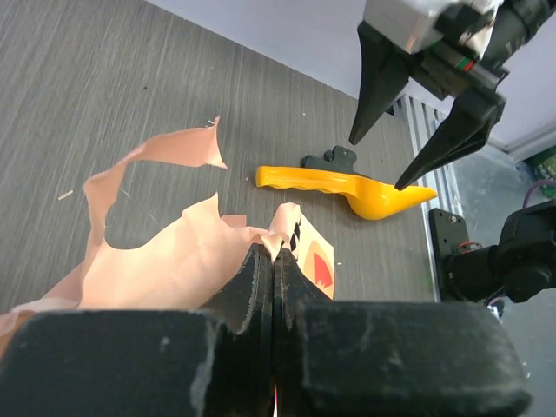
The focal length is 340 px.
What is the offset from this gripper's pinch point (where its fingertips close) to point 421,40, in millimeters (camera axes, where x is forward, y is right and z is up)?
(27, 78, 107)

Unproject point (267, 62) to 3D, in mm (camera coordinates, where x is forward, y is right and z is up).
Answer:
(446, -15, 195)

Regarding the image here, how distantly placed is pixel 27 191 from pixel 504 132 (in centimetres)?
75.3

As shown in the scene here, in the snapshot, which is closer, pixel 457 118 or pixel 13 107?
pixel 457 118

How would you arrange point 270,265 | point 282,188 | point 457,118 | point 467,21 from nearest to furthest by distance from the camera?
point 270,265 → point 467,21 → point 457,118 → point 282,188

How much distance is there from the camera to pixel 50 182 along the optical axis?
0.893 feet

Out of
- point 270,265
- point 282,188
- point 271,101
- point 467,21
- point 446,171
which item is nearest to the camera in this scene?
point 270,265

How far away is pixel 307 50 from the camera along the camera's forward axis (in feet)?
1.502

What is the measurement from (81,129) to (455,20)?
0.966 ft

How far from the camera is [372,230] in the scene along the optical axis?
0.423 metres

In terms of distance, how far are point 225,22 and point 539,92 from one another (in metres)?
0.521

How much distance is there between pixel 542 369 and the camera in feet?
1.571

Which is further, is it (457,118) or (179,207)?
(179,207)

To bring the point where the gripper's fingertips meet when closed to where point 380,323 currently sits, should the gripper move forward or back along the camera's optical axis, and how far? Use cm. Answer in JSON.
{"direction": "back", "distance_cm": 11.6}

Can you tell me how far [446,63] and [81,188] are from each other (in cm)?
28.9

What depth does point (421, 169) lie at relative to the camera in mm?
279

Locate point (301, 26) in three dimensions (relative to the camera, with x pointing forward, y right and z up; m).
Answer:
(0.433, 0.030, 0.235)

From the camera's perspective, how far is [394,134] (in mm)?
523

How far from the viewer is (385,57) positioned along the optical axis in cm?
25.1

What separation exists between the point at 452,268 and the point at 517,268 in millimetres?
89

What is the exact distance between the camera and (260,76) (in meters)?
0.431

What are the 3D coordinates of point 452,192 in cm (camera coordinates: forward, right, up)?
(53.3, 27.3, 2.8)

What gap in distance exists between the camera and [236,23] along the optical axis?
16.69 inches

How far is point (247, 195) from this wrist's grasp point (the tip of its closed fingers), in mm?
212

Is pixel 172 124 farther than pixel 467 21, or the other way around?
pixel 172 124

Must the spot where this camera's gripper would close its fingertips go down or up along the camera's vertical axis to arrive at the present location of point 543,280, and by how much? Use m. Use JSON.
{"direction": "down", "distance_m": 0.052}

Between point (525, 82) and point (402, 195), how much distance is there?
0.351 m
